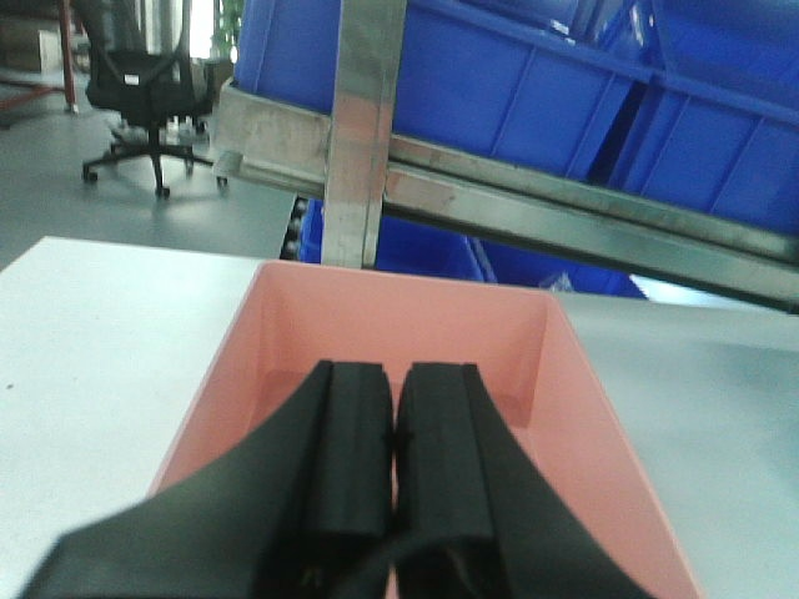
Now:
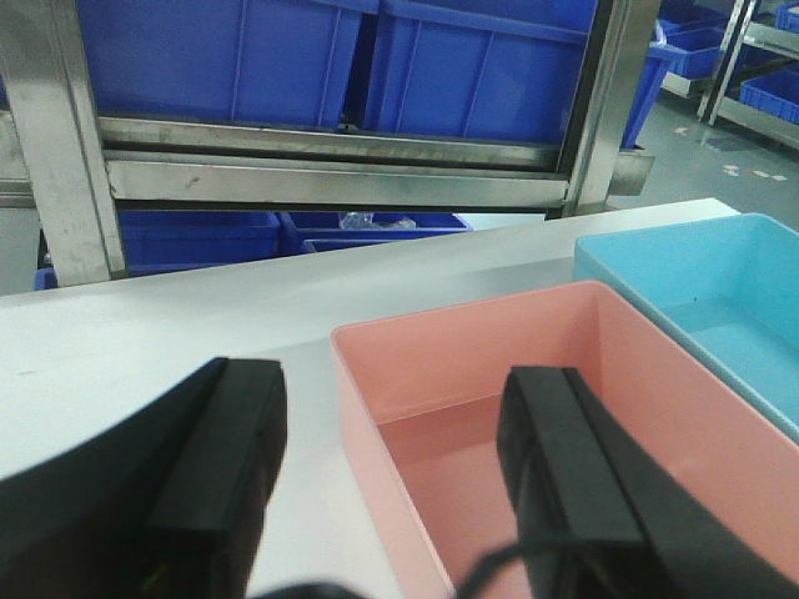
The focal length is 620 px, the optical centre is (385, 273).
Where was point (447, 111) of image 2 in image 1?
[698, 185]
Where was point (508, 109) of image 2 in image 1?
[765, 194]
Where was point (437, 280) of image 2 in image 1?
[658, 341]
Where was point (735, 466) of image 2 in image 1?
out of view
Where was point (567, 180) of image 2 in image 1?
out of view
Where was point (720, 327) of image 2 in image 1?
out of view
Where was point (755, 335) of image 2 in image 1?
out of view
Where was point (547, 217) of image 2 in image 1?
[791, 312]
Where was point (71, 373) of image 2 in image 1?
hidden
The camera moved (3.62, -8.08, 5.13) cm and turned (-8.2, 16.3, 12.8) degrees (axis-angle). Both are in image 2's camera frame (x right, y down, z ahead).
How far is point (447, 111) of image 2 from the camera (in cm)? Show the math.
Same point in image 1: (698, 185)
Lens distortion: small
Corrected for the turn = (698, 185) rotated by (8.2, -16.3, -12.8) degrees = (474, 59)
Disparity in y = 59 - 111 = -52 px
Pixels from centre = 59 - 273 = -214 px
Depth = (focal length × move down - pixels from centre × move ahead) / disparity = (620 × (-8.08) - (-214) × 5.13) / (-52) = (-5009.6 - (-1097.82)) / (-52) = -3911.78 / (-52) = 75.2 cm
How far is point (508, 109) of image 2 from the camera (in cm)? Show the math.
Same point in image 1: (765, 194)
Lens distortion: small
Corrected for the turn = (765, 194) rotated by (8.2, -16.3, -12.8) degrees = (530, 58)
Disparity in y = 58 - 109 = -51 px
Pixels from centre = 58 - 273 = -215 px
Depth = (focal length × move down - pixels from centre × move ahead) / disparity = (620 × (-8.08) - (-215) × 5.13) / (-51) = (-5009.6 - (-1102.95)) / (-51) = -3906.65 / (-51) = 76.6 cm
